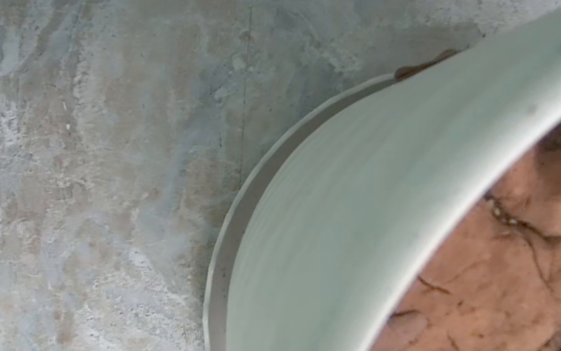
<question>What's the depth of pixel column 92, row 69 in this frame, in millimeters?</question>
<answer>215 mm</answer>
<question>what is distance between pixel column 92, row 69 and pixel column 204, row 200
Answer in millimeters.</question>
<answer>77 mm</answer>
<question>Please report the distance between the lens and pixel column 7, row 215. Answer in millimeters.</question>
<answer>215 mm</answer>
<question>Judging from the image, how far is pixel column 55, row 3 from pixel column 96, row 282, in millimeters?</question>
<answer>124 mm</answer>
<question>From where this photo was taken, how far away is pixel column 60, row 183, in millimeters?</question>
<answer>217 mm</answer>
